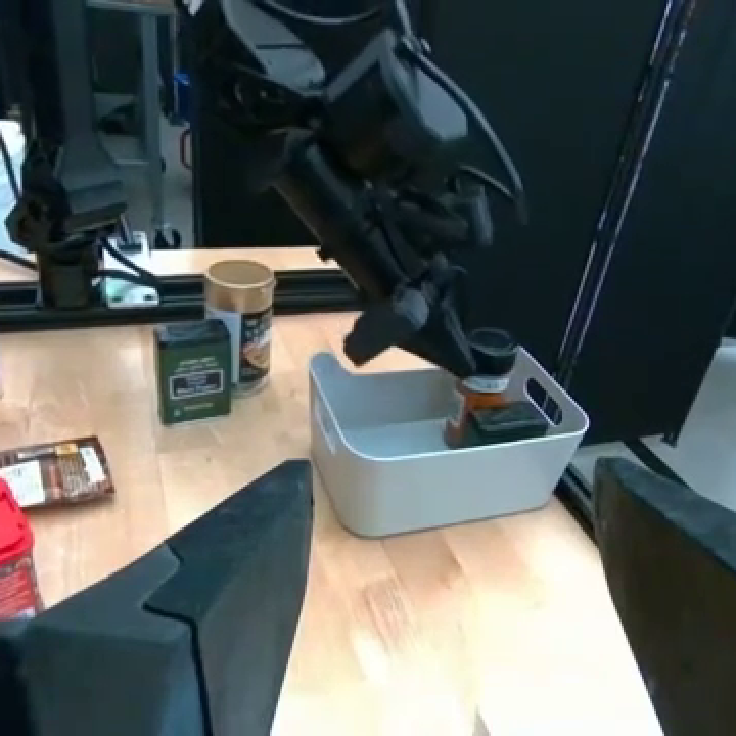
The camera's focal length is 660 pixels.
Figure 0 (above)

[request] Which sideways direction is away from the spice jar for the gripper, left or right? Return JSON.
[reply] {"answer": "left"}
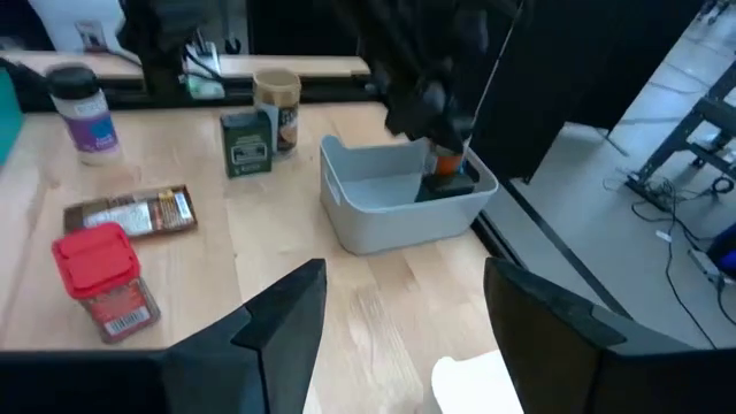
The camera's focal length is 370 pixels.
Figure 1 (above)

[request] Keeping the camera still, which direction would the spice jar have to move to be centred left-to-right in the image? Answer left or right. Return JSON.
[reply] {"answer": "right"}
